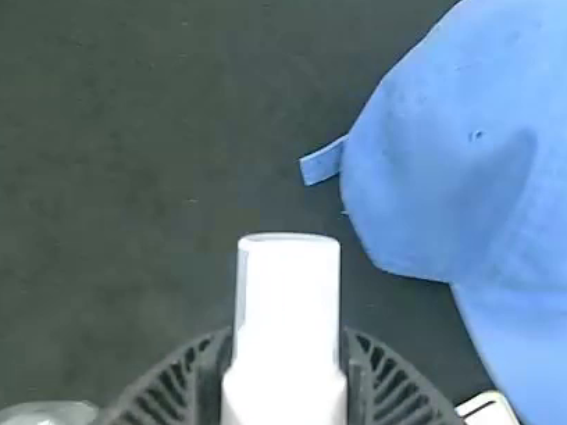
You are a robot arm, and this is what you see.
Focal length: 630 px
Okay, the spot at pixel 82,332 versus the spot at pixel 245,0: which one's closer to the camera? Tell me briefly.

The spot at pixel 82,332.

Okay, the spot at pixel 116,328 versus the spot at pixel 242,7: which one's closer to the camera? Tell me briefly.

The spot at pixel 116,328.

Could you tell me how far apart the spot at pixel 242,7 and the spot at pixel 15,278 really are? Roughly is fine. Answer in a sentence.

I'd say 19 centimetres.

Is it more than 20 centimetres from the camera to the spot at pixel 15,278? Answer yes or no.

Yes

